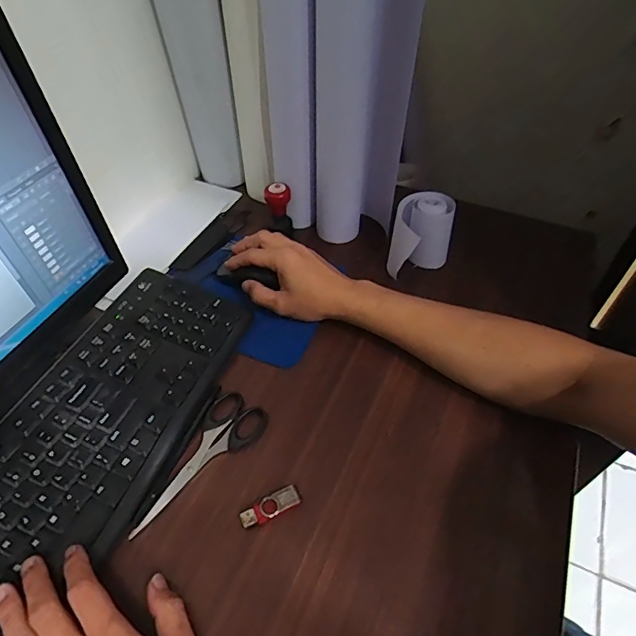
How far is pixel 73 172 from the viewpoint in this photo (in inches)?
15.81

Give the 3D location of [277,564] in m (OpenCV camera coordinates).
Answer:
(-0.033, 0.200, 0.372)

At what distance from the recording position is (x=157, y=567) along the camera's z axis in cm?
37.3

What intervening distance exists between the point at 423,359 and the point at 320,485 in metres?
0.174

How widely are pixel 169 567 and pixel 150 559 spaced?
17 mm

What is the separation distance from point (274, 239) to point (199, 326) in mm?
138

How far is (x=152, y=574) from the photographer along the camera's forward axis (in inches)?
14.59

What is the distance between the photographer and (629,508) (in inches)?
43.90

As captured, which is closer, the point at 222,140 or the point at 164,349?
the point at 164,349

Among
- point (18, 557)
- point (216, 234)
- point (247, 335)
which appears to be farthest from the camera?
point (216, 234)

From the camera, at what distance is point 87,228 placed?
43.4 centimetres

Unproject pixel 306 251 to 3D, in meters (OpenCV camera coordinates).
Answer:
(-0.014, -0.079, 0.544)

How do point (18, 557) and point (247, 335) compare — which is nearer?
point (18, 557)

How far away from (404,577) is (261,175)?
543 mm

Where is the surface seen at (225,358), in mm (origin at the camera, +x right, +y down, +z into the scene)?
(-100, 44, 498)

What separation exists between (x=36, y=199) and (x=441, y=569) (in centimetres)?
44.9

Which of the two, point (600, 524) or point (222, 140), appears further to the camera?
point (600, 524)

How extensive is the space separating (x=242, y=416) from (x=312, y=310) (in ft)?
0.468

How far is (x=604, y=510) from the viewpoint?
1.143 m

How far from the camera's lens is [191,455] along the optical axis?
43.3cm

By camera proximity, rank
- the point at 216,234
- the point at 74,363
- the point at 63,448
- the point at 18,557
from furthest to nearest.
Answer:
the point at 216,234
the point at 74,363
the point at 63,448
the point at 18,557

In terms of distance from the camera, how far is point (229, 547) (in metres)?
0.380

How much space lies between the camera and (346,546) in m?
0.380
